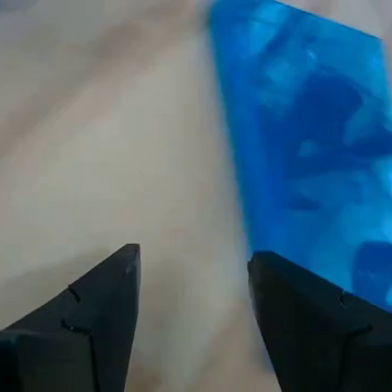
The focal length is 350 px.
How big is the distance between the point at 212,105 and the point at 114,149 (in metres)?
0.066

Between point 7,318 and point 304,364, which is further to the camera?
point 7,318

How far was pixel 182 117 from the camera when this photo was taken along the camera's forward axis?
0.170 m

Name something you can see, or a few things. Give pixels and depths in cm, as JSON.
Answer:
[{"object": "case", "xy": [319, 164], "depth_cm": 22.5}]

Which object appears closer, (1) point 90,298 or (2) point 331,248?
(1) point 90,298

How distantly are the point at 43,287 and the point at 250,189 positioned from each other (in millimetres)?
113

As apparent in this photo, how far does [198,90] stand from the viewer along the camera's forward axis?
18.1 cm

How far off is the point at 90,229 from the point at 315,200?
13.8 centimetres

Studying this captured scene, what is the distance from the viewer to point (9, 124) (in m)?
0.119

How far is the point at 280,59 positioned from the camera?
21.1 cm

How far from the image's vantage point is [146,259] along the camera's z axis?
0.467 feet

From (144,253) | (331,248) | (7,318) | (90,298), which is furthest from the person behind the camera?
(331,248)

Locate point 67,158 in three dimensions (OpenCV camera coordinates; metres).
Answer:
(-0.049, -0.014, 0.130)

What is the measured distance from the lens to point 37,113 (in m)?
0.126

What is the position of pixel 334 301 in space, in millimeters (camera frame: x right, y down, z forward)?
(27, 21, 72)

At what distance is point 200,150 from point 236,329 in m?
0.086

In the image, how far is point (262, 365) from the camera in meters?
0.169

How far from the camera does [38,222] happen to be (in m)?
0.118
